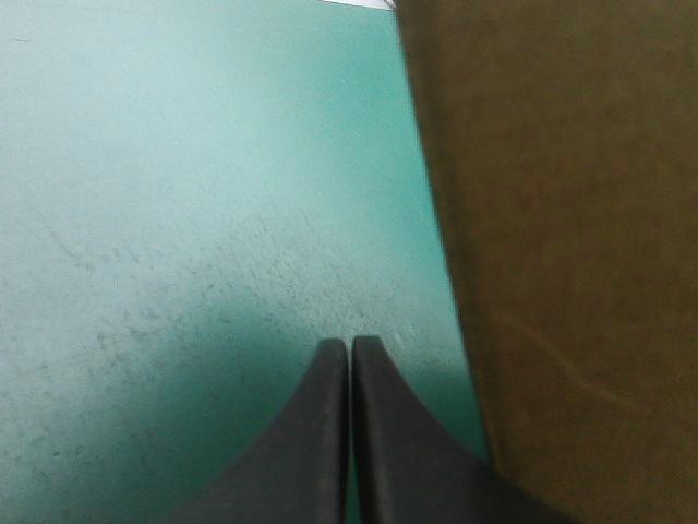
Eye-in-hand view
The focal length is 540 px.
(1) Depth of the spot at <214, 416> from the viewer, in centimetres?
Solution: 32.6
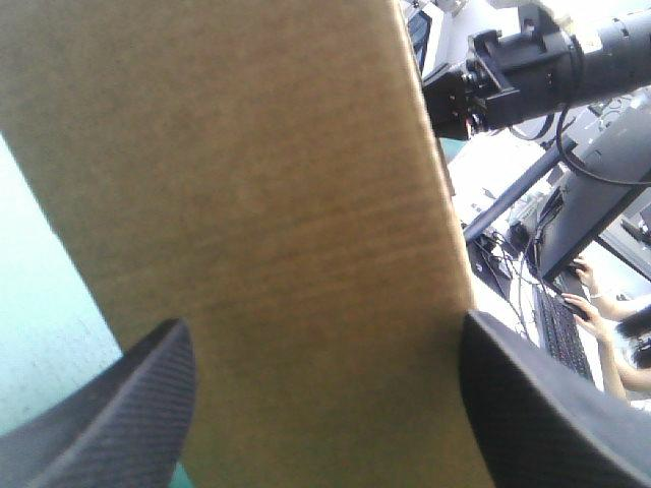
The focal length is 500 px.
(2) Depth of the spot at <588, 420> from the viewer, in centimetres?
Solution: 7.3
